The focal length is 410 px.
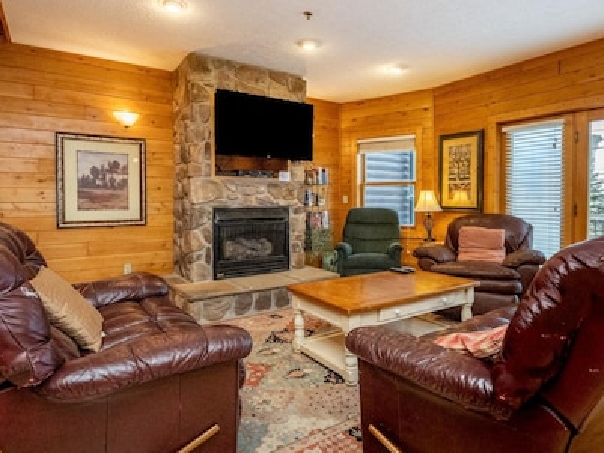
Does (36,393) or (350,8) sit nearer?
(36,393)

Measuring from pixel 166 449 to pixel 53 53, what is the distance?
13.3 ft

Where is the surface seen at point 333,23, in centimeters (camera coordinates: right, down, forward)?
(28, -172, 340)

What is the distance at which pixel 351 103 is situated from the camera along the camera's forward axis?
6.11m

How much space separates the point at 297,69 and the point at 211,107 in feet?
3.60

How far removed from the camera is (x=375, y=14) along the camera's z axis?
10.5 ft

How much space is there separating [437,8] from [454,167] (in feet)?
7.78

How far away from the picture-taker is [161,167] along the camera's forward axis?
4.72m

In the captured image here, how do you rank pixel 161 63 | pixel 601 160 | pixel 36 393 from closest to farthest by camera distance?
1. pixel 36 393
2. pixel 601 160
3. pixel 161 63

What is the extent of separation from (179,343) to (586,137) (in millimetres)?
4214

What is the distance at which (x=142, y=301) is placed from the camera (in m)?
2.62

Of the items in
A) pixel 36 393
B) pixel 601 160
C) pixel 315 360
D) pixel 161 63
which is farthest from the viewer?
pixel 161 63

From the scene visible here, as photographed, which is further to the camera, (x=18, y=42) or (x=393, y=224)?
(x=393, y=224)

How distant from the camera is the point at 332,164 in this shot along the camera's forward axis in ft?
20.3

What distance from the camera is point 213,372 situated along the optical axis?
5.14 ft

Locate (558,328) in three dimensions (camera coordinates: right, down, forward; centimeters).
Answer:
(66, 26, 99)

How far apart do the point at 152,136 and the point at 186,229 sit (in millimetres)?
1145

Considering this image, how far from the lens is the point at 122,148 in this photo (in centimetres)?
447

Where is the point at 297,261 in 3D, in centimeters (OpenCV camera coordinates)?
(-3, 41, 492)

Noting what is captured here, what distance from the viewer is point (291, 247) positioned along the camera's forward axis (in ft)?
16.0

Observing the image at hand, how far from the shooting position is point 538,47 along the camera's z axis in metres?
3.82

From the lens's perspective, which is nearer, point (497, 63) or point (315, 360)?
point (315, 360)

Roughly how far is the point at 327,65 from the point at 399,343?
373 centimetres
